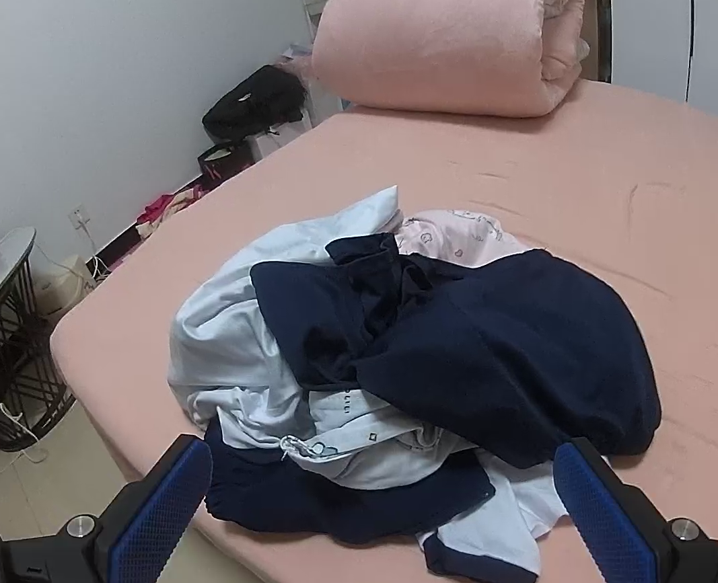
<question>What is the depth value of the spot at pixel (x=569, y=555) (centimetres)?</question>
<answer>21.1 centimetres</answer>
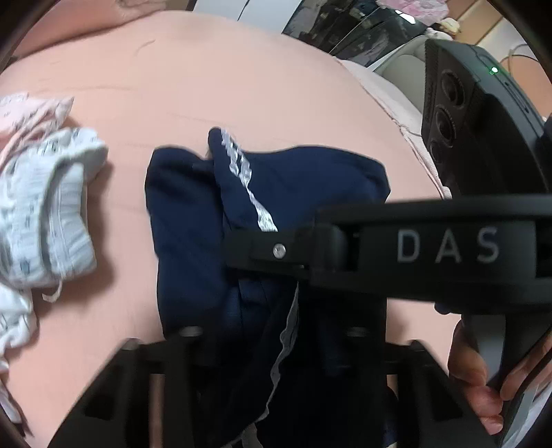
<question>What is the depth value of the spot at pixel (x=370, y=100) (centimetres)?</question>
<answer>61.7 centimetres</answer>
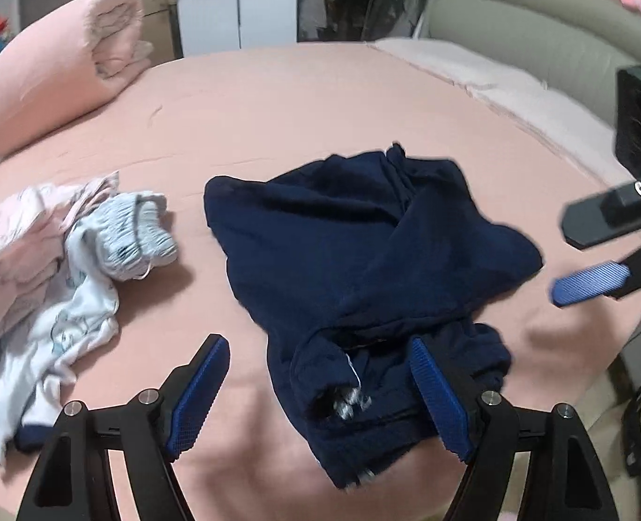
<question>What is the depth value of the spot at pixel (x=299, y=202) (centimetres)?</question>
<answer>24.7 centimetres</answer>
